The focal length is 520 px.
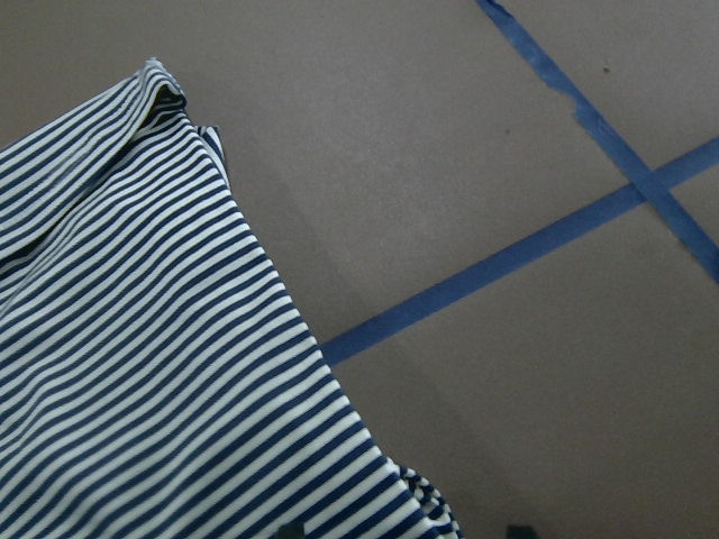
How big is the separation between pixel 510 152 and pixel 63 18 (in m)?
0.26

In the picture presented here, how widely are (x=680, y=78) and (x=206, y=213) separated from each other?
0.22 metres

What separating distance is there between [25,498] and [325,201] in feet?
0.53

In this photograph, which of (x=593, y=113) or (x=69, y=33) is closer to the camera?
(x=593, y=113)

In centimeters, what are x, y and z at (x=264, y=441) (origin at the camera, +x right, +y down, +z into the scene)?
(-3.2, 5.9, 17.5)

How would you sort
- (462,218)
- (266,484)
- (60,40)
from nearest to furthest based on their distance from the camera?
(266,484)
(462,218)
(60,40)

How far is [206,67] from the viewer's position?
270 millimetres

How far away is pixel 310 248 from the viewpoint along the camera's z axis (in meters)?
0.22

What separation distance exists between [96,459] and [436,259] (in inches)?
5.84

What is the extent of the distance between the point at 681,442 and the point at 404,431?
0.10m

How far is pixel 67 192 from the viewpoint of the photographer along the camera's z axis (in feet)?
0.77

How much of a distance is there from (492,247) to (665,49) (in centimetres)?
13.1

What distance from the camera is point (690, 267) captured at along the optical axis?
0.20 m

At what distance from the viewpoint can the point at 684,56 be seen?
23.8cm

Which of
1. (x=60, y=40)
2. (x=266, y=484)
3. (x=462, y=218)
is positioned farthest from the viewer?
(x=60, y=40)

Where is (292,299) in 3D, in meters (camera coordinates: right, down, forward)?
(-0.028, 0.013, 0.216)

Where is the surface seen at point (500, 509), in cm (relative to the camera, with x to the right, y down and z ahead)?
(4.8, 8.3, 17.8)

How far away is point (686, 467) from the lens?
0.18 meters

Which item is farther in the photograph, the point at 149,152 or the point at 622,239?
the point at 149,152

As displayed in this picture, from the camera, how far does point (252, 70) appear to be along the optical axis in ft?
0.87

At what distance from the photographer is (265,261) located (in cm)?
20.2

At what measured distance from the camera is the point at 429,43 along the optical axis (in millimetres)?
260

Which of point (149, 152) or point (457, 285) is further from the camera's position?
point (149, 152)
